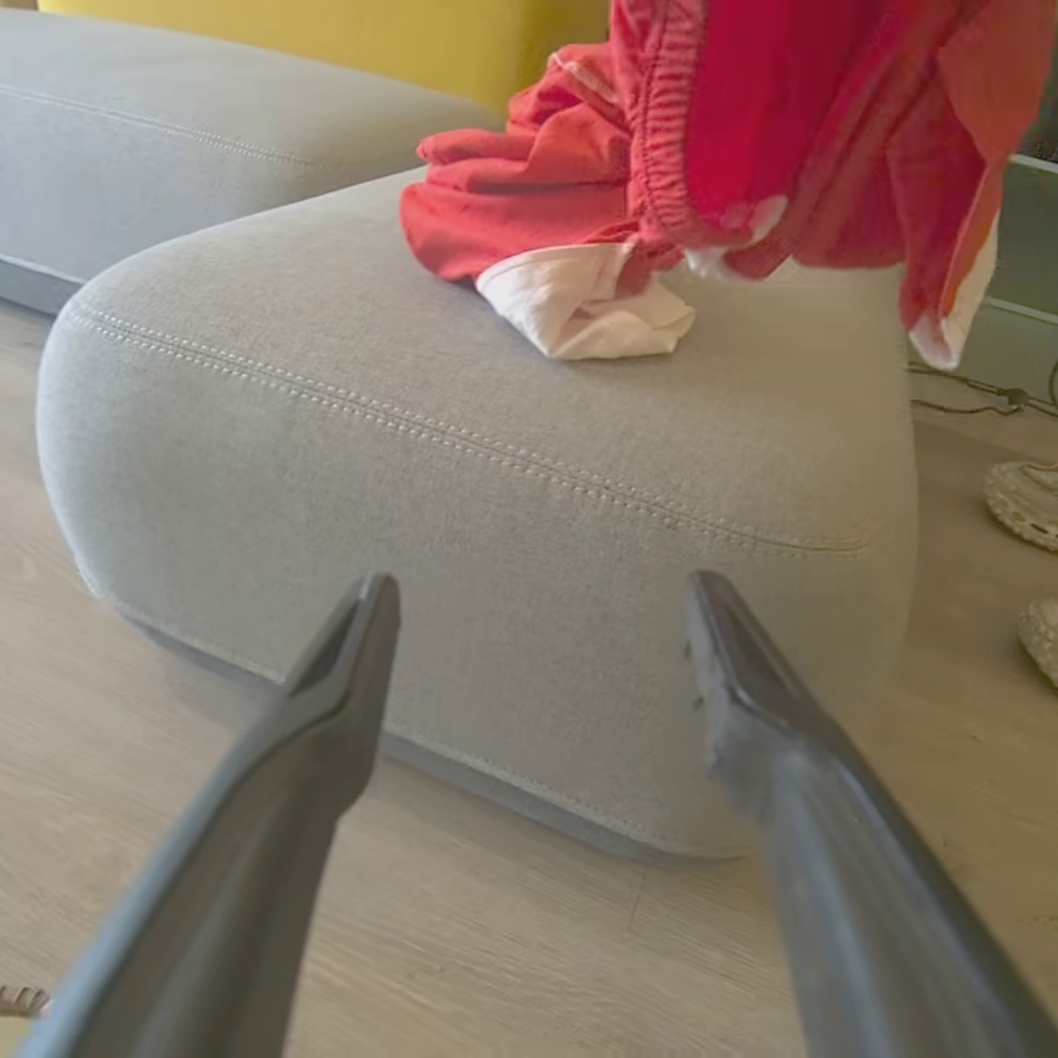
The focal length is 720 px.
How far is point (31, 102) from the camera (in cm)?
85.5
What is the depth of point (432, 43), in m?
1.159
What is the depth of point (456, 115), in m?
1.045
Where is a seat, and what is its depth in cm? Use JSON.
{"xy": [540, 589], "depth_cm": 38.1}
